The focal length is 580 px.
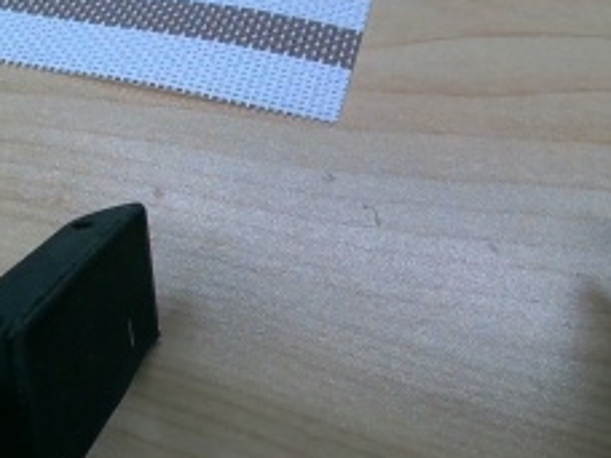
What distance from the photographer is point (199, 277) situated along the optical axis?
10.8 centimetres

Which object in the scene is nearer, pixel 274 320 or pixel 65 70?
pixel 274 320

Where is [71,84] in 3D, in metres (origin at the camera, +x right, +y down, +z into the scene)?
(-0.050, -0.032, 0.128)

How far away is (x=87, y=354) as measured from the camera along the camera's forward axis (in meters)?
0.07

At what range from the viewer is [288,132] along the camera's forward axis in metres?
0.12

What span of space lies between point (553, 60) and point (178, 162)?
0.276 feet

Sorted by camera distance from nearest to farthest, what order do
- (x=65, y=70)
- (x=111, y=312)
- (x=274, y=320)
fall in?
(x=111, y=312)
(x=274, y=320)
(x=65, y=70)

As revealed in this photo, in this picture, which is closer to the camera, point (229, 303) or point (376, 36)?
point (229, 303)

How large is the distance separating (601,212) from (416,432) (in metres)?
0.06

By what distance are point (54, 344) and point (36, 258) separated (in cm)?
1.3

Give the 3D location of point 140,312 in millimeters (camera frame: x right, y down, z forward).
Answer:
(-23, 12, 85)

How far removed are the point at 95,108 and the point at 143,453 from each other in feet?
0.23

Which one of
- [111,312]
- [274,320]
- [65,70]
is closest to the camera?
[111,312]

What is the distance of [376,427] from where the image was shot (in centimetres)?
9.5

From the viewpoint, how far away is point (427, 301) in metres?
0.10

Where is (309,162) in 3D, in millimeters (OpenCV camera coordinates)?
(1, -14, 117)

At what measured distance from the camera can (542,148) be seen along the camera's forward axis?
115 mm

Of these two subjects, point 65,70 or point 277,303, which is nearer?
point 277,303

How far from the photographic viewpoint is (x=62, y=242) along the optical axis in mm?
75

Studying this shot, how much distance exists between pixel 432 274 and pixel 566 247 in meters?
0.03

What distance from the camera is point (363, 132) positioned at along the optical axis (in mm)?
119

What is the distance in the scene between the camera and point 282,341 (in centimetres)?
10.2
